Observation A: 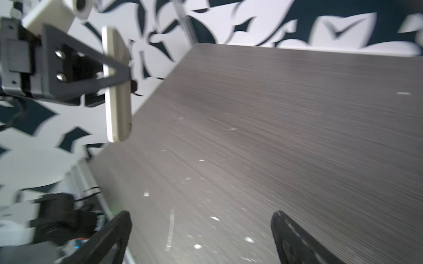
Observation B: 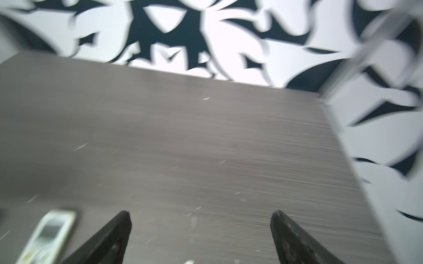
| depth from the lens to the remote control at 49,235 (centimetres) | 25.8 |
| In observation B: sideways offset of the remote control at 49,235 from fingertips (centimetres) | 26.6 left |
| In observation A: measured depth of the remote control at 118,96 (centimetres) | 18.6 |
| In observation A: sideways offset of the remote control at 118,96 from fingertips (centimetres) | 10.2 left |
